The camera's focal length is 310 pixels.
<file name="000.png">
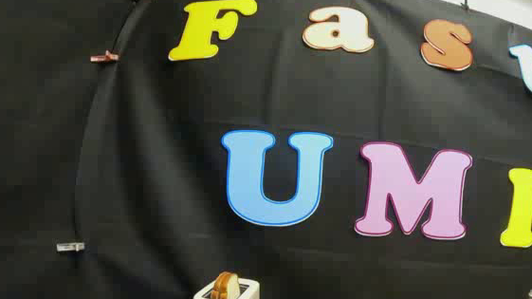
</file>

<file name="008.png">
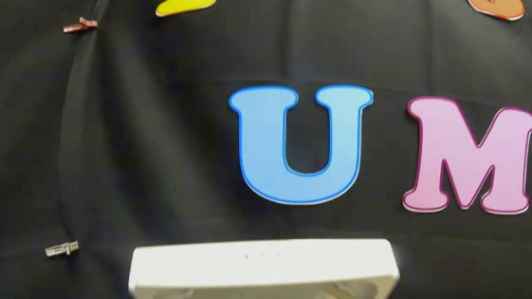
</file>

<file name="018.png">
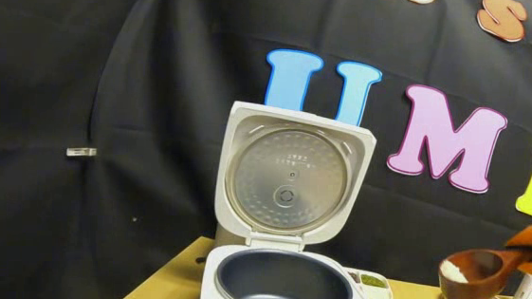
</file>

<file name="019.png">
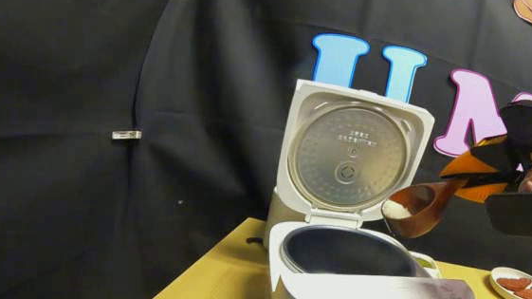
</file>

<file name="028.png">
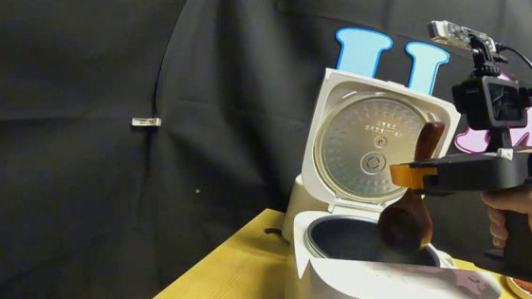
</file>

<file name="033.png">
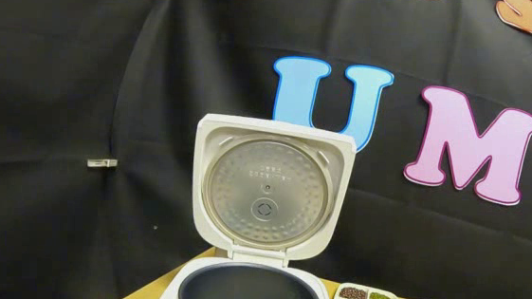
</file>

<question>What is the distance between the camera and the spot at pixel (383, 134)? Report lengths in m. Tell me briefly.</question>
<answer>That's 0.742 metres.</answer>
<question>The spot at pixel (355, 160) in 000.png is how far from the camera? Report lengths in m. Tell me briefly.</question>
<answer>It's roughly 0.837 metres from the lens.</answer>
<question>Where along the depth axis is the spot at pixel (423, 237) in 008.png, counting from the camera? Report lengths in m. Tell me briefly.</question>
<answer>The depth is 0.597 metres.</answer>
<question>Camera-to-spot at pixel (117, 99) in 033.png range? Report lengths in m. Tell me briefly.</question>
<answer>Close to 0.901 metres.</answer>
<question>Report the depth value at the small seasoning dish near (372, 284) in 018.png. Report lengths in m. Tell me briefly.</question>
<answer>Somewhere near 0.659 metres.</answer>
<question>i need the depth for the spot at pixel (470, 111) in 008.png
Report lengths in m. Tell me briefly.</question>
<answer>I'd estimate 0.586 metres.</answer>
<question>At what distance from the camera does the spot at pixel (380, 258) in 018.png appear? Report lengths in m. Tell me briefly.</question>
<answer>About 0.809 metres.</answer>
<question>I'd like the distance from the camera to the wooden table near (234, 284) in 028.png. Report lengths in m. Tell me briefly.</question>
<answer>It's about 0.463 metres away.</answer>
